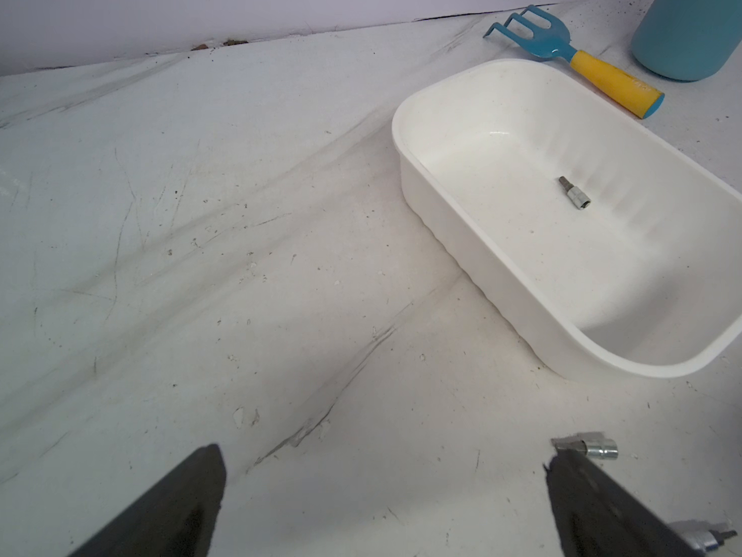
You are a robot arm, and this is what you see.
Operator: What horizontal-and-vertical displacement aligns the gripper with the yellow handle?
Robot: Jog 0.245 meters to the right and 0.090 meters up.
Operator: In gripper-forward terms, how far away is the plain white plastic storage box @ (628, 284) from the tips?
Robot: About 0.166 meters.
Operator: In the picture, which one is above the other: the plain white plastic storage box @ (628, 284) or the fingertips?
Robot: In the picture, the plain white plastic storage box @ (628, 284) is above the fingertips.
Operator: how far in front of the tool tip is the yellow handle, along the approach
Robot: 0.335 meters forward.
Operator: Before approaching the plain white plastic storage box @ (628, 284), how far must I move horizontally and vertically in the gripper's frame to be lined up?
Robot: To line the gripper up with the plain white plastic storage box @ (628, 284) in its own frame, it should move 0.182 meters to the right and 0.035 meters down.
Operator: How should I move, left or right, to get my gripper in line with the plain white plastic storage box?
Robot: I'm going with right.
